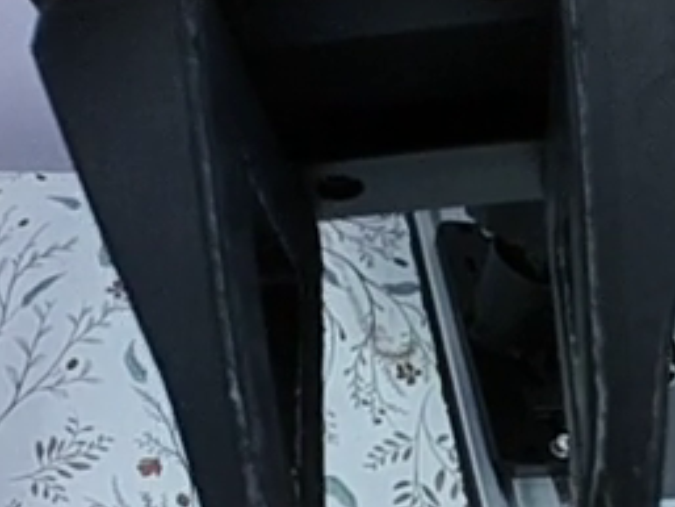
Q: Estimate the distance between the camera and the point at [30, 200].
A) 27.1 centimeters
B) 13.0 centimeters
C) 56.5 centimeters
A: C) 56.5 centimeters
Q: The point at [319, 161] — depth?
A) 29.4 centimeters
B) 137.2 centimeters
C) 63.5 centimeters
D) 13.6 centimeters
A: D) 13.6 centimeters
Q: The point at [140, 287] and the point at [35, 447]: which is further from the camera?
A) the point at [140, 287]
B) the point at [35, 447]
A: B) the point at [35, 447]
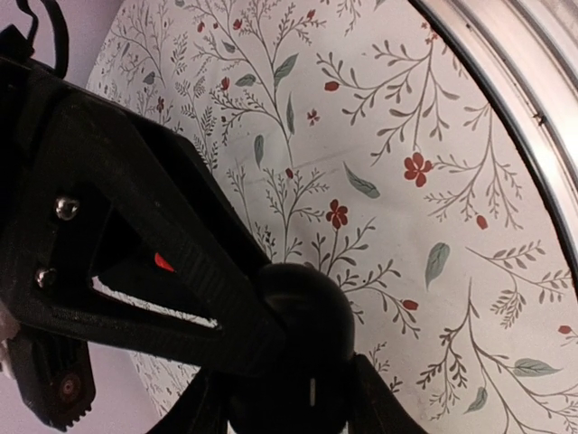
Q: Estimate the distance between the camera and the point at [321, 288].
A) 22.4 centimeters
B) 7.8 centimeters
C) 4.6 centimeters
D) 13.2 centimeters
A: B) 7.8 centimeters
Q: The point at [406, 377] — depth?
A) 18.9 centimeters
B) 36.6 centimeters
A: A) 18.9 centimeters
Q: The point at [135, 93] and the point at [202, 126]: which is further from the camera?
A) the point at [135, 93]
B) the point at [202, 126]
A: A) the point at [135, 93]
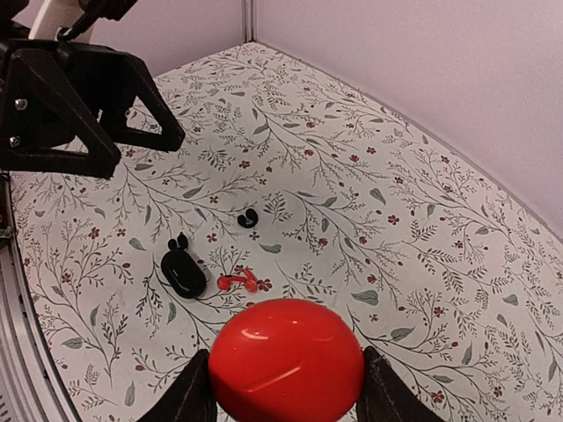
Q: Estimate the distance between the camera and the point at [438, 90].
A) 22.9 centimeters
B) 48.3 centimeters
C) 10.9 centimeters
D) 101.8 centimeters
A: B) 48.3 centimeters
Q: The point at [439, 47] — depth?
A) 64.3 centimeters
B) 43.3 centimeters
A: B) 43.3 centimeters
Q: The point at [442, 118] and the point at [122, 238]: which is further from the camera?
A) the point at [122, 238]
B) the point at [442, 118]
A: B) the point at [442, 118]
